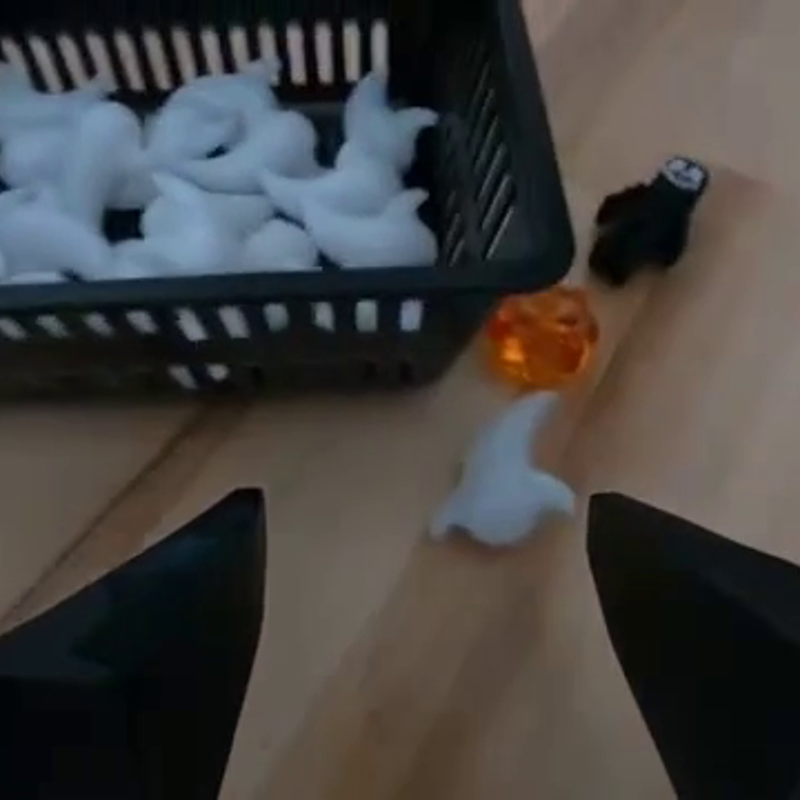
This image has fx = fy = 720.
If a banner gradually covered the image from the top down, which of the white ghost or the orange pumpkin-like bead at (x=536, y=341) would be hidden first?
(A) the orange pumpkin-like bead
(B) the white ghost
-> (A) the orange pumpkin-like bead
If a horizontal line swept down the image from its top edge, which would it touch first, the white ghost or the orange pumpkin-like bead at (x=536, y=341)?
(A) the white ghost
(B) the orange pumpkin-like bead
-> (B) the orange pumpkin-like bead
